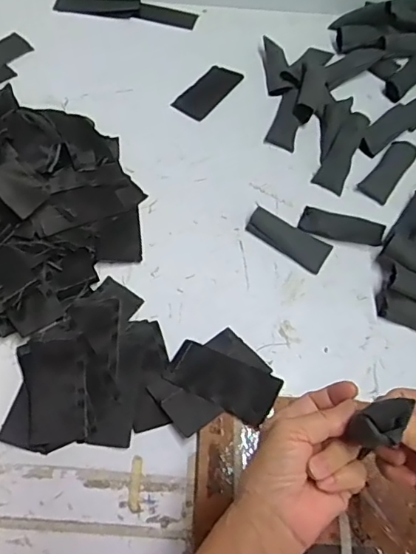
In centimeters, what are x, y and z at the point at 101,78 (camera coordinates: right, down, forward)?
(-16.3, -30.4, 79.9)

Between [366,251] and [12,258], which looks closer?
[12,258]

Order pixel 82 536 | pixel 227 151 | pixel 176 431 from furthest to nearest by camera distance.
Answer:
pixel 227 151 → pixel 176 431 → pixel 82 536

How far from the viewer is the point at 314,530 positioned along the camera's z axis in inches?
13.25

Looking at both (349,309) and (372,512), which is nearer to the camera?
(372,512)

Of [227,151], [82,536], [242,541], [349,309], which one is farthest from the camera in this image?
[227,151]

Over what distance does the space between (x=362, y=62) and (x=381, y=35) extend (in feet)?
0.232

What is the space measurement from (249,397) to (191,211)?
258 mm

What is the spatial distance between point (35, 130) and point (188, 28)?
377mm

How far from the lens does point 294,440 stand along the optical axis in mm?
341

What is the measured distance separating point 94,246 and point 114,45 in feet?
1.306

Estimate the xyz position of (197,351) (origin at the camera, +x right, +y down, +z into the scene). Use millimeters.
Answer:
(-11, 81, 572)

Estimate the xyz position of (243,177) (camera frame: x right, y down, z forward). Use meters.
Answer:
(0.048, -0.134, 0.708)

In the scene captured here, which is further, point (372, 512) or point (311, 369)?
point (311, 369)

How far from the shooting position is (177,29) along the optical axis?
0.861 meters

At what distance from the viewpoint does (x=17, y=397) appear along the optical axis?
0.537 meters

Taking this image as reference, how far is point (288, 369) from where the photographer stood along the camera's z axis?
0.571 meters

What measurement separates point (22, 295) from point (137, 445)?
0.199m

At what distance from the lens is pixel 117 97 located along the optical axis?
775 mm

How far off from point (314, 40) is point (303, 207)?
34.3 centimetres

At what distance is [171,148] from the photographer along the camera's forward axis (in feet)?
2.401

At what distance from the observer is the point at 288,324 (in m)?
0.601

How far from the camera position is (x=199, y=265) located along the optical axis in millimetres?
637
